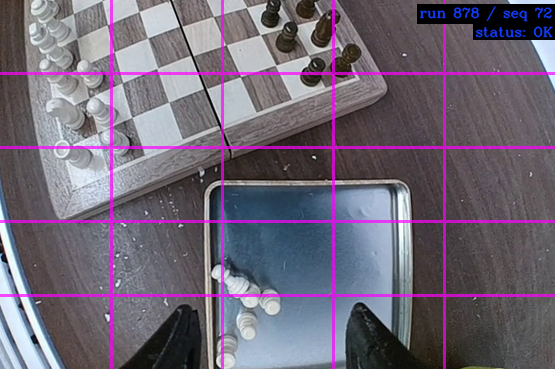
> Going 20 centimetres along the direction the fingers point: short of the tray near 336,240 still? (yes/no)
No.
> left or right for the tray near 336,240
It's right for the tray near 336,240.
